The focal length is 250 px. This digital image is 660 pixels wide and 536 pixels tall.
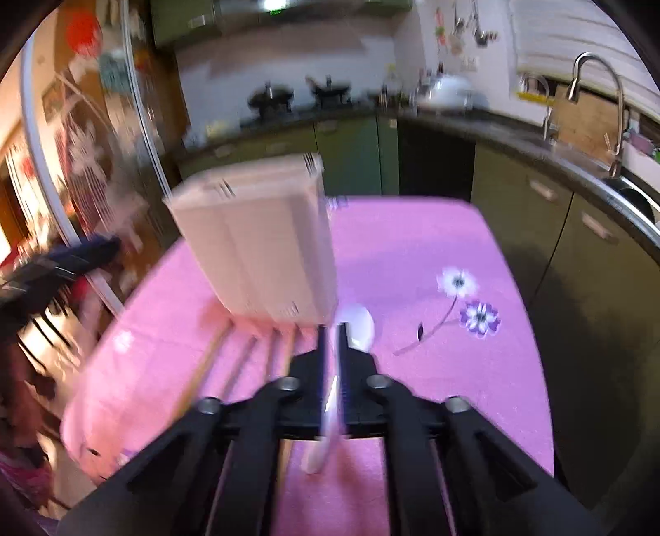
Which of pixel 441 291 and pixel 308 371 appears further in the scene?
pixel 441 291

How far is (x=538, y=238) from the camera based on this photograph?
53.2 cm

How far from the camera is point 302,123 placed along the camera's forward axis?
1318 mm

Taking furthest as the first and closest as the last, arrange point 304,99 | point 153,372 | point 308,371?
point 304,99 > point 153,372 > point 308,371

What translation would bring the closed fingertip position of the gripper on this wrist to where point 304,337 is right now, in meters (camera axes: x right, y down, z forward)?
(-0.026, 0.033, 0.132)

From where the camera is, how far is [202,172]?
1.349 m

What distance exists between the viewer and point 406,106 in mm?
1359

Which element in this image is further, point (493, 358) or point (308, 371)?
point (493, 358)

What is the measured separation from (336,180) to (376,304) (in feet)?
4.846

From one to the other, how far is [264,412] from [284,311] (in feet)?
0.655

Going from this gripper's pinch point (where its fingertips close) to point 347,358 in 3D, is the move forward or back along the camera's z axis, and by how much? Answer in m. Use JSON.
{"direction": "back", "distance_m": 0.036}

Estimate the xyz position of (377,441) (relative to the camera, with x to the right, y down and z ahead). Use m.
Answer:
(0.040, 0.137, 0.169)

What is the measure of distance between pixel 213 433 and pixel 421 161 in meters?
1.271

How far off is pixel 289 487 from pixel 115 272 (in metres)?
0.919

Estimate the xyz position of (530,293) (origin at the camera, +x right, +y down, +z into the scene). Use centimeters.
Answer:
(63.6, 6.7, 60.9)

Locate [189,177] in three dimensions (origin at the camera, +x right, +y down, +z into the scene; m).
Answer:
(-0.866, -0.595, 1.338)

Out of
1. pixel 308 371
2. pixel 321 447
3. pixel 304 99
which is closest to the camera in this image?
pixel 308 371

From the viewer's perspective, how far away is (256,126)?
4.341 ft

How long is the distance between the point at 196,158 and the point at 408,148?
1.224 metres

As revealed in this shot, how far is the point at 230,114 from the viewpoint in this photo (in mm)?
1580

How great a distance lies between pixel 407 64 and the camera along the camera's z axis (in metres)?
1.403

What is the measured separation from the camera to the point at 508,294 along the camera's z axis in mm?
253

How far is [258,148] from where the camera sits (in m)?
1.355

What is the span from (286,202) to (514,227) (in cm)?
76.8

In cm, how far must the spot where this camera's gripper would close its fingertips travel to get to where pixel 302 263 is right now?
9.0

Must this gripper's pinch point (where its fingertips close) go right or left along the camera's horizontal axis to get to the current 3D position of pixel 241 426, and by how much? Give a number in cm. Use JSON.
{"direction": "left", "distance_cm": 2.4}

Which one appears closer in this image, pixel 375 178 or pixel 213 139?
pixel 213 139
